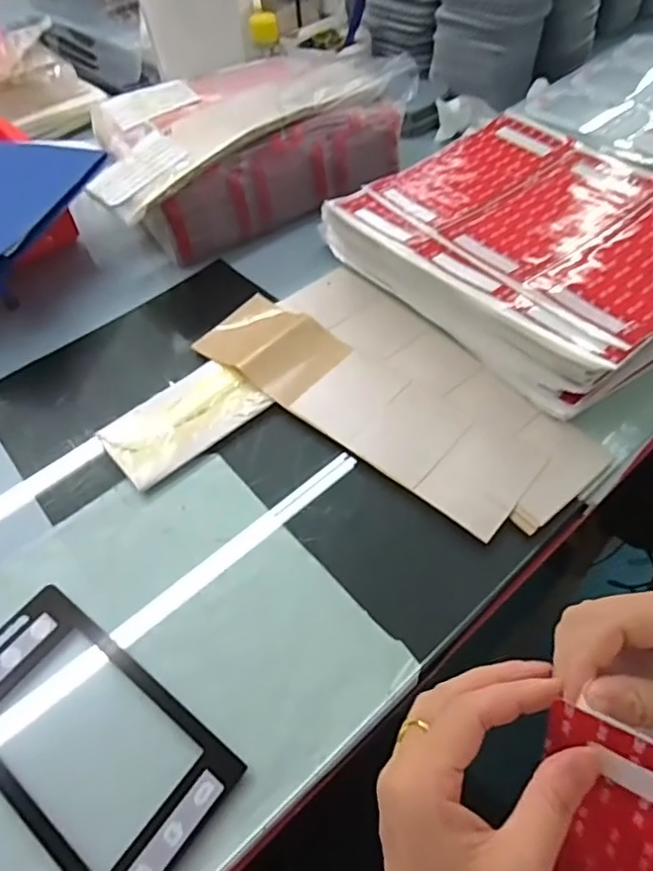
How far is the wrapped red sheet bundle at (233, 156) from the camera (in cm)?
68.2
